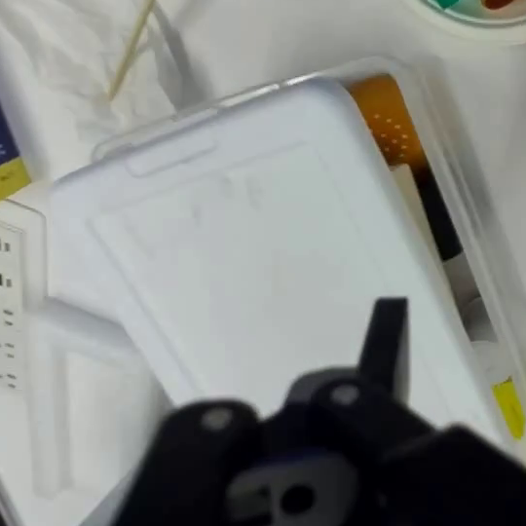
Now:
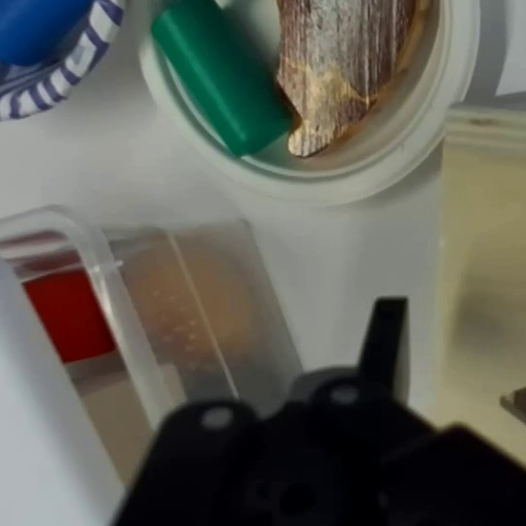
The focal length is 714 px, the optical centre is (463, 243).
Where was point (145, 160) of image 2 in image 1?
[357, 14]
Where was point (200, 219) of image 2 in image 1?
[401, 60]
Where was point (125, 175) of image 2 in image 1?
[339, 27]
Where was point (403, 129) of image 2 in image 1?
out of view
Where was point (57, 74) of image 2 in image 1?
out of view
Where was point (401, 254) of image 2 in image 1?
out of view
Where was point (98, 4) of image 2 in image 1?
out of view
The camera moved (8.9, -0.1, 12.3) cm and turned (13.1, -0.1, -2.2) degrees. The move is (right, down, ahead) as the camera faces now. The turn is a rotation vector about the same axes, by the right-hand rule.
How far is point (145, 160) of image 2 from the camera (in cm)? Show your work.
In image 1: (357, 14)
Lens distortion: small
With the camera's turn undone = (357, 14) rotated by (-13.1, 0.1, 2.2) degrees = (368, 181)
Shift in x = 368 - 145 = 223 px
Pixels from centre = 368 - 463 = -95 px
Depth = (focal length * move right - pixels from centre * move ahead) / shift = (714 * 8.9 - (-95) * 12.3) / 223 = (6354.6 - (-1168.5)) / 223 = 7523.1 / 223 = 33.7 cm
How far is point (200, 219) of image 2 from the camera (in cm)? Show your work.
In image 1: (401, 60)
Lens distortion: small
With the camera's turn undone = (401, 60) rotated by (-13.1, 0.1, 2.2) degrees = (408, 225)
Shift in x = 408 - 200 = 208 px
Pixels from centre = 408 - 463 = -55 px
Depth = (focal length * move right - pixels from centre * move ahead) / shift = (714 * 8.9 - (-55) * 12.3) / 208 = (6354.6 - (-676.5)) / 208 = 7031.1 / 208 = 33.8 cm
